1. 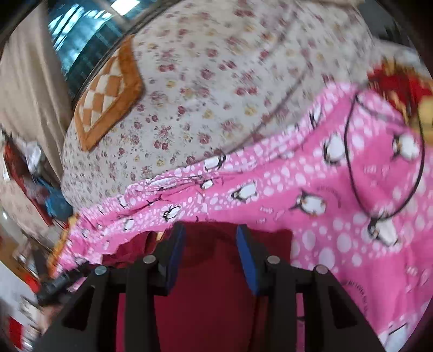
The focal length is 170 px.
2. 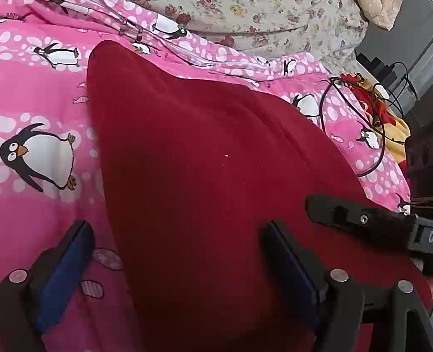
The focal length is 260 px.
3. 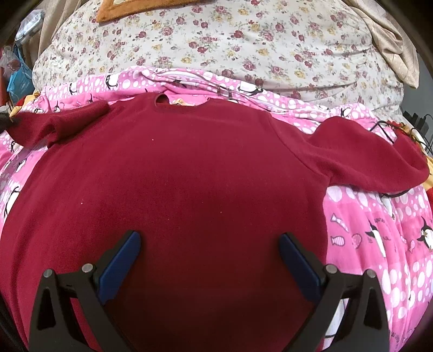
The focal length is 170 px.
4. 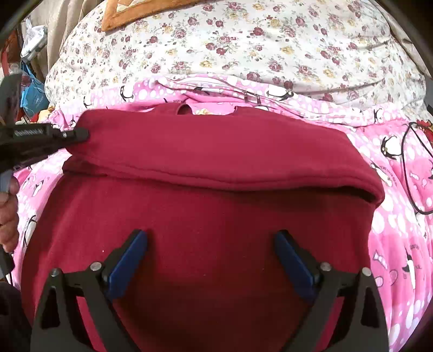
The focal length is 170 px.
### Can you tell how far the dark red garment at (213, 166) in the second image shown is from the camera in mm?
About 131 millimetres.

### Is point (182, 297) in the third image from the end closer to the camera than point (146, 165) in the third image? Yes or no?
Yes.

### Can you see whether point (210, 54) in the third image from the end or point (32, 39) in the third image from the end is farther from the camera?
Point (210, 54) in the third image from the end.

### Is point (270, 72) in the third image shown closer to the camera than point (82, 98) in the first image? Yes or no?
Yes.

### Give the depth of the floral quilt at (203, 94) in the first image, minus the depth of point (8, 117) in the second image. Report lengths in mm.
238 millimetres.

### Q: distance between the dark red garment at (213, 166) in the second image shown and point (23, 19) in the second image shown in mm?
About 280 millimetres.

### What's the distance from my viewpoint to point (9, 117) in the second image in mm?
About 122 millimetres.

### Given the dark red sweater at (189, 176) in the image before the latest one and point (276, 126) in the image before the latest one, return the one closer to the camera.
The dark red sweater at (189, 176) in the image before the latest one.

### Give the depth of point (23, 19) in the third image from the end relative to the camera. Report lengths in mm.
About 190 millimetres.

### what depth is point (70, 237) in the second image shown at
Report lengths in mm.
About 88 millimetres.

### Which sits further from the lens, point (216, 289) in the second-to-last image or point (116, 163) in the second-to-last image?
Point (116, 163) in the second-to-last image.

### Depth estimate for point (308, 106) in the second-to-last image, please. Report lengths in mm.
About 282 millimetres.

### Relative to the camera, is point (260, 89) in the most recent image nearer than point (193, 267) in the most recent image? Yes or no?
No.

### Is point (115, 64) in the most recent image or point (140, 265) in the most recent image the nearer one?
Point (140, 265) in the most recent image.

